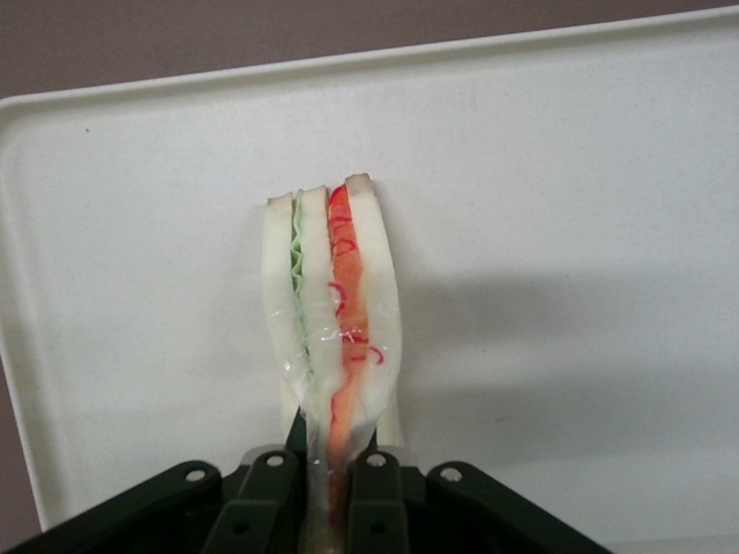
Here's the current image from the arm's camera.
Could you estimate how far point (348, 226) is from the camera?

I'd estimate 16.5 centimeters.

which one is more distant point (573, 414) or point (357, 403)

Point (573, 414) is deeper.

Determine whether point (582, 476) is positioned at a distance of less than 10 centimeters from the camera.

No

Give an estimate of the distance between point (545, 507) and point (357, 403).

The distance is about 15.2 centimeters.

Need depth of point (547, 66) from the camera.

Its depth is about 19.7 centimeters.

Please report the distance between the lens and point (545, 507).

The depth is 22.6 centimeters.

